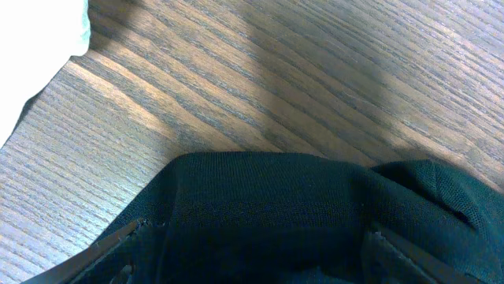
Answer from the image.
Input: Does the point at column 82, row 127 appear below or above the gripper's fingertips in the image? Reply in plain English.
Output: The point at column 82, row 127 appears above the gripper's fingertips in the image.
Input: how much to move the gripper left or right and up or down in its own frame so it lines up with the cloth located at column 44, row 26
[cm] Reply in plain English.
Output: It's 9.0 centimeters left and 6.9 centimeters up.
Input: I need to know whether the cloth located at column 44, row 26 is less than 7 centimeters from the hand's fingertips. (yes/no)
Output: No.
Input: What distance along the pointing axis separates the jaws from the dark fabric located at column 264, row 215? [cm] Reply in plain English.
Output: That'd be 0.9 centimeters.
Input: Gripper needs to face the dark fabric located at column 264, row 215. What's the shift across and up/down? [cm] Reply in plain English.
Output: Shift it 0.5 centimeters right and 0.1 centimeters up.
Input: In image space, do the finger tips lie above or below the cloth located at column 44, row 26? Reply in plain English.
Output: The finger tips appear below the cloth located at column 44, row 26 in the photo.
